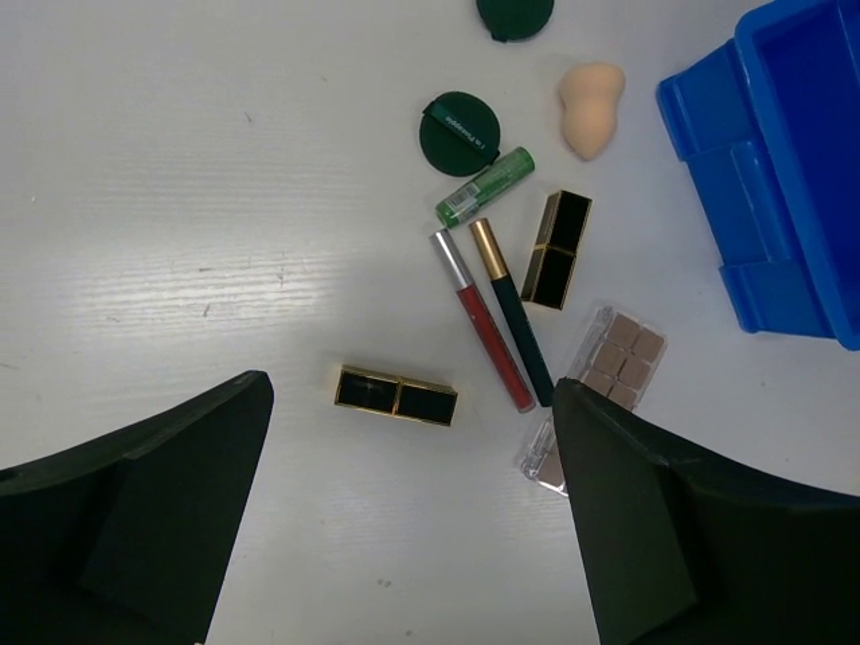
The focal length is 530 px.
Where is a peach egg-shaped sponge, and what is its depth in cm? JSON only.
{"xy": [593, 88], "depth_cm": 31.8}
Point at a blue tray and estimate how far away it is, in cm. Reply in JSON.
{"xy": [762, 117], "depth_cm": 27.9}
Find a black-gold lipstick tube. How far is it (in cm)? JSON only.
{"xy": [491, 254], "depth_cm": 33.6}
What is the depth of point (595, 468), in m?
0.112
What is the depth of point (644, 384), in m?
0.363
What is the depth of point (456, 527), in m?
0.356
